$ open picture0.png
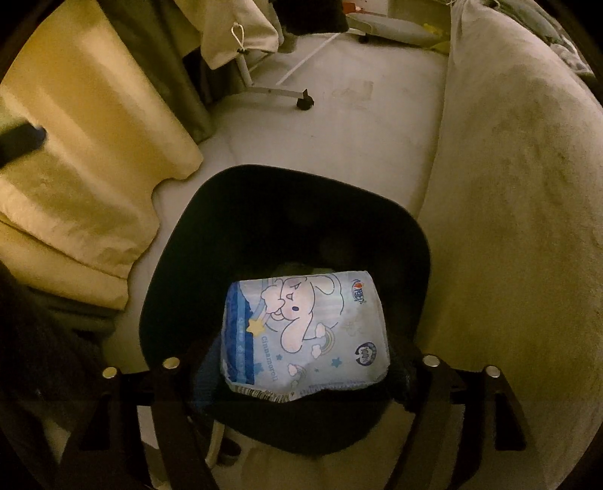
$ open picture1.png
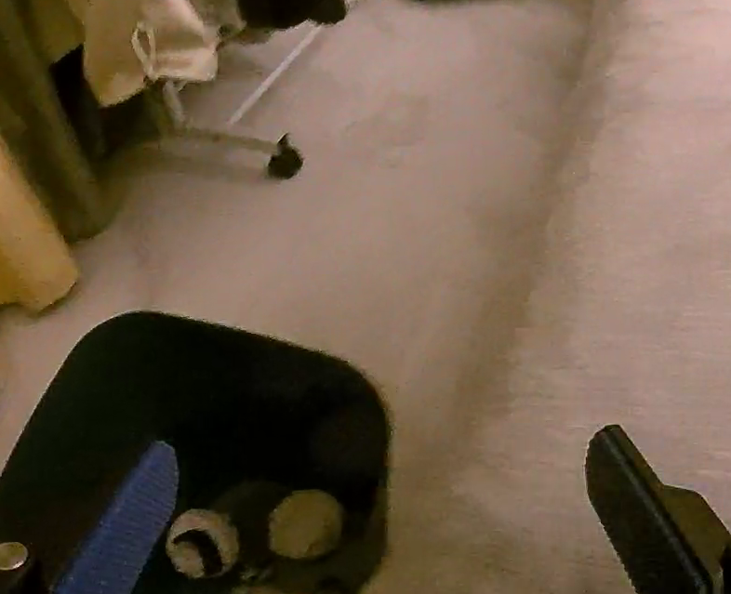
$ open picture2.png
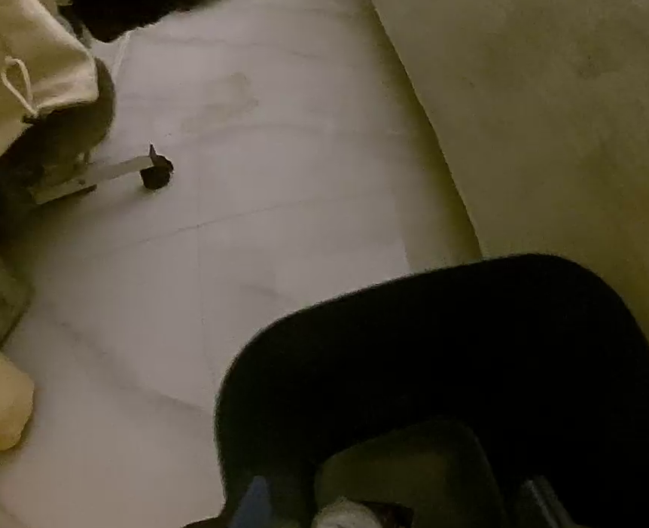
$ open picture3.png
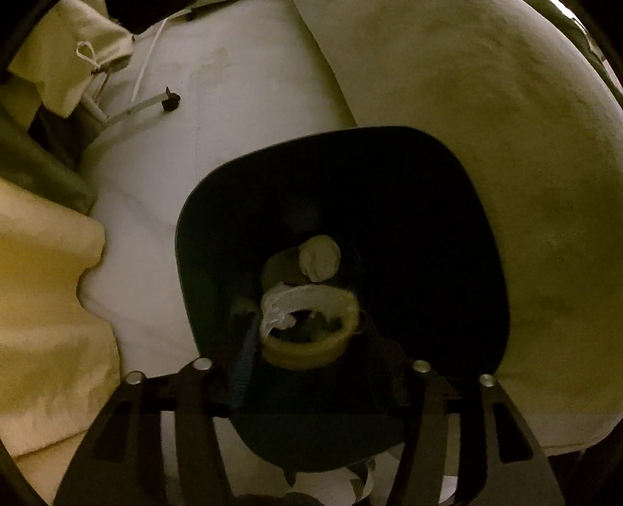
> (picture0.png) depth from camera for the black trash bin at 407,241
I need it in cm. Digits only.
18.1
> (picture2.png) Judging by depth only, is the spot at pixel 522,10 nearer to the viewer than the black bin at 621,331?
Nope
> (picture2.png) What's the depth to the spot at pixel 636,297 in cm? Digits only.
21.7
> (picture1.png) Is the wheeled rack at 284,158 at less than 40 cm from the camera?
Nope
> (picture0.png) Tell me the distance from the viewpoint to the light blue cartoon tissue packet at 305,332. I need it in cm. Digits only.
9.7
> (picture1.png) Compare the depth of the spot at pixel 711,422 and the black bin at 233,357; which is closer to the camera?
spot at pixel 711,422
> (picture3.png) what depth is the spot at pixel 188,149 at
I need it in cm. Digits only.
42.4
